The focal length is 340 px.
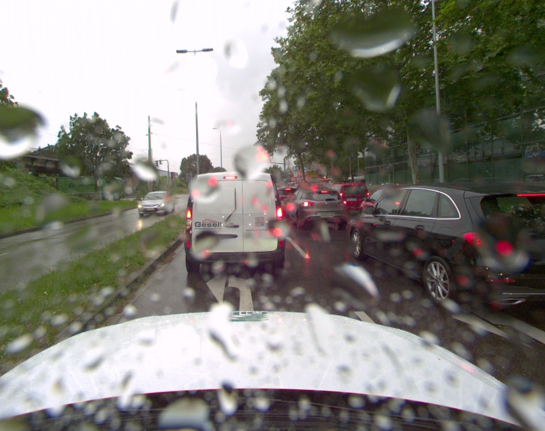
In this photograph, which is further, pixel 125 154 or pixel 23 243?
pixel 125 154

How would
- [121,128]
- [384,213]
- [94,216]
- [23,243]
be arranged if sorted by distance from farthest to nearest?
1. [121,128]
2. [94,216]
3. [23,243]
4. [384,213]

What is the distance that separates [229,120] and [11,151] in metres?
19.9

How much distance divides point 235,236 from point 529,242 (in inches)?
146

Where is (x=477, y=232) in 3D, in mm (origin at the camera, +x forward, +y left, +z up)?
(4061, -2227, -165)

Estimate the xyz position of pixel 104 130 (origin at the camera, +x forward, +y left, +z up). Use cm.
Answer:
(2968, 1602, 783)

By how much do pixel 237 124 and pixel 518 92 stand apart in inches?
719

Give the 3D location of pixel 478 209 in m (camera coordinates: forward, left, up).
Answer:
(4.12, -2.29, 0.09)

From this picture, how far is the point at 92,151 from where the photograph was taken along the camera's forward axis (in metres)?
30.6

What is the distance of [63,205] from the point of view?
26489mm

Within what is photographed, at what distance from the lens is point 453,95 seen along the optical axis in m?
15.5

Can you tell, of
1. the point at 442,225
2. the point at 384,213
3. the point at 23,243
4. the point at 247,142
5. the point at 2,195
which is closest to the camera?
the point at 442,225

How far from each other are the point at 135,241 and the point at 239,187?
156 inches

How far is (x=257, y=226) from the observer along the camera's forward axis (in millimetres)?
5623

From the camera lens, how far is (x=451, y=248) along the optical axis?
4.30 meters

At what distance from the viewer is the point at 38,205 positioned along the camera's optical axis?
25128 millimetres

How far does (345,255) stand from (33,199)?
87.2 ft

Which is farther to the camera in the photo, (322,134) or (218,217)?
(322,134)

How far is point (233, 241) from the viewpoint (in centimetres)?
556

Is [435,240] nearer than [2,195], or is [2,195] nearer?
[435,240]

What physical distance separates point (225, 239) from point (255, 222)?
0.56m

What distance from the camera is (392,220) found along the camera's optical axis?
5561 millimetres

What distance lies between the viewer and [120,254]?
6326mm
